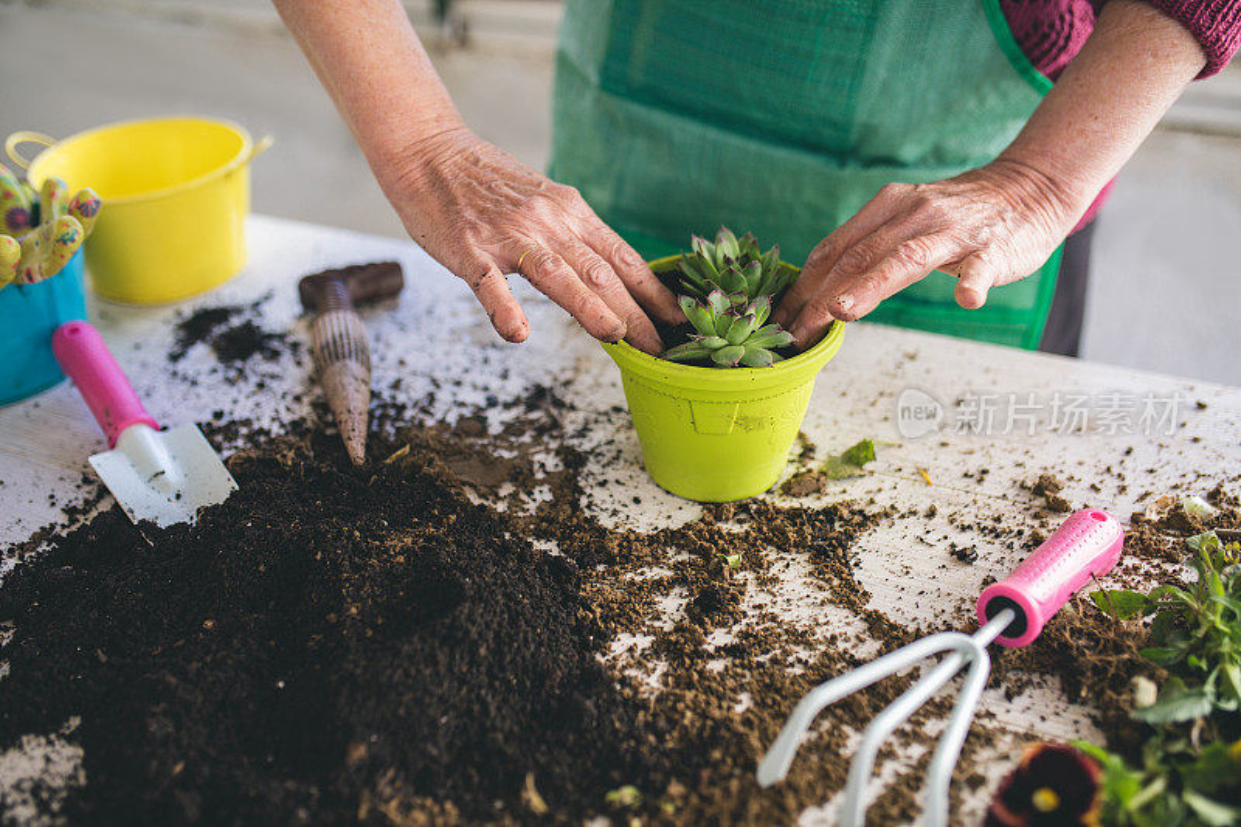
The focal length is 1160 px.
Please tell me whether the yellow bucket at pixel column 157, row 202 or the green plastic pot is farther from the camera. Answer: the yellow bucket
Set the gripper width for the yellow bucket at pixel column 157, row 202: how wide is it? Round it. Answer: 13 centimeters
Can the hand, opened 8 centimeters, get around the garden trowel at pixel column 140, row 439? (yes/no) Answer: yes
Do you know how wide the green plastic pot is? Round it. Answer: 13 centimeters
